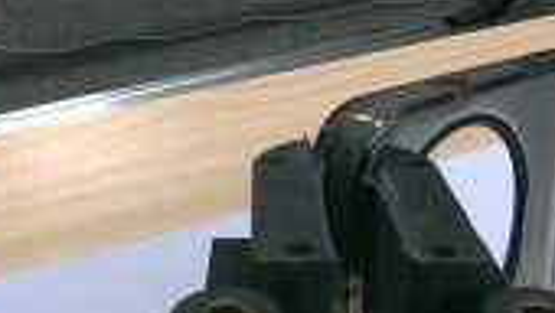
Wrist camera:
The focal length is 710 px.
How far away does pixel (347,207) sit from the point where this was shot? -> That's 4.0in.
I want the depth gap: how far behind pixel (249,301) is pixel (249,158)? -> Approximately 10.9in.
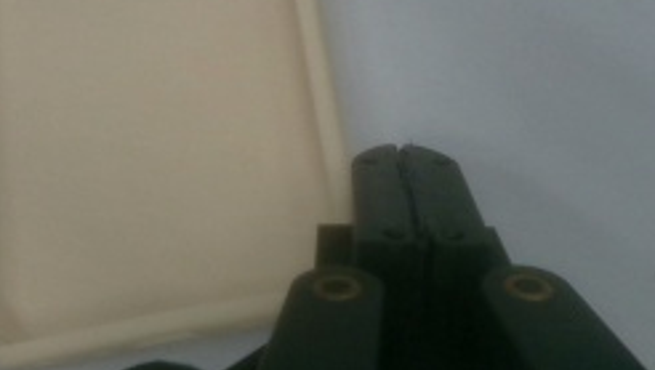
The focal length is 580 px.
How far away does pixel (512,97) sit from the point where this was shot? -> That's 4.7in.
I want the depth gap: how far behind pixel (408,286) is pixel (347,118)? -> Approximately 2.0in.
